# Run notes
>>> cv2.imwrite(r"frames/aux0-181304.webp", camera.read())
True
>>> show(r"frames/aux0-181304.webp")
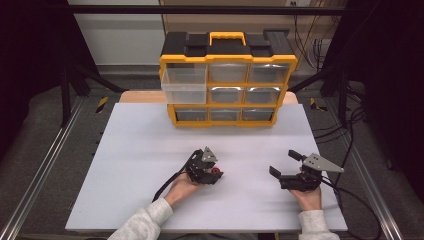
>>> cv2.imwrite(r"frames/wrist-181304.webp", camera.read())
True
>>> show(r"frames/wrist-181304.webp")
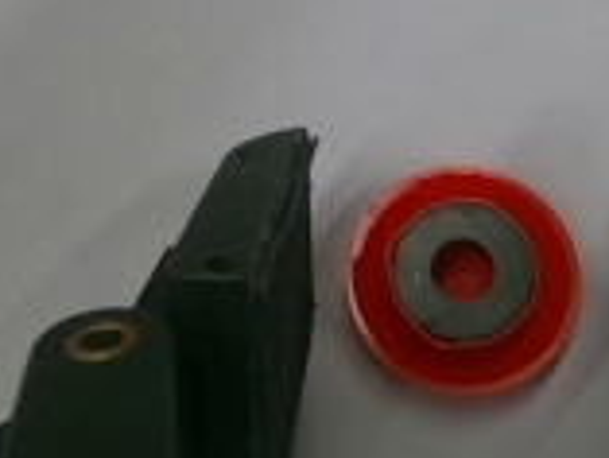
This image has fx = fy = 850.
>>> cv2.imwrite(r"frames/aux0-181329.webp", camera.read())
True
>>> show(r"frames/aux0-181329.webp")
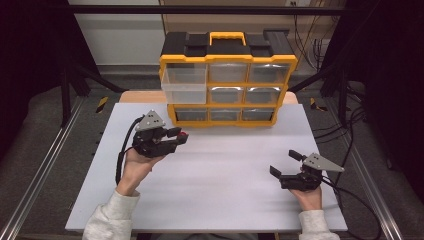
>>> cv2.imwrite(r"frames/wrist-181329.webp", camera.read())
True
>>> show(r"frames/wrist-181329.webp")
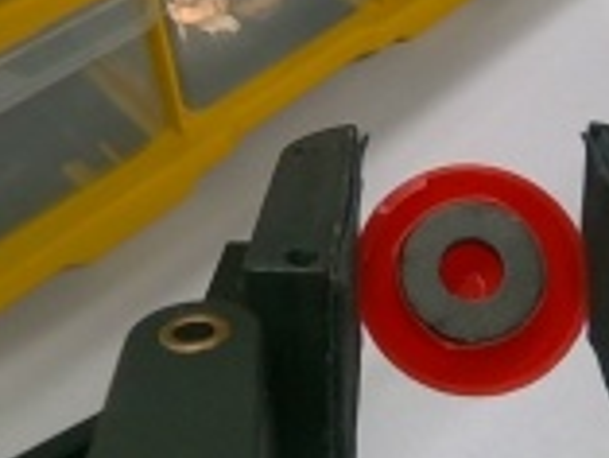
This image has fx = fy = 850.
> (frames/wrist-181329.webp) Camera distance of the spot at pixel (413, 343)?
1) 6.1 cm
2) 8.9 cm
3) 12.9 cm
2) 8.9 cm
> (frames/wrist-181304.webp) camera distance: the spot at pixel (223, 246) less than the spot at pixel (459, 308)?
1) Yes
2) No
1) Yes
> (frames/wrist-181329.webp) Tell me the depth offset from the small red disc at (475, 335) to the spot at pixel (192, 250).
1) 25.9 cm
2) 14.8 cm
1) 25.9 cm
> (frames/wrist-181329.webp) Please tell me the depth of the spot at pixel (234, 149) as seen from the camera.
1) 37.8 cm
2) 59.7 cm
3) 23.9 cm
1) 37.8 cm
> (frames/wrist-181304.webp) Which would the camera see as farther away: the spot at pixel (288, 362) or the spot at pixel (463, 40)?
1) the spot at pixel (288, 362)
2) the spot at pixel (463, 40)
2) the spot at pixel (463, 40)
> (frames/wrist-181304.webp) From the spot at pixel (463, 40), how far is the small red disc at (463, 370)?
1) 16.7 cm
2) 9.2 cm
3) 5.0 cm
3) 5.0 cm
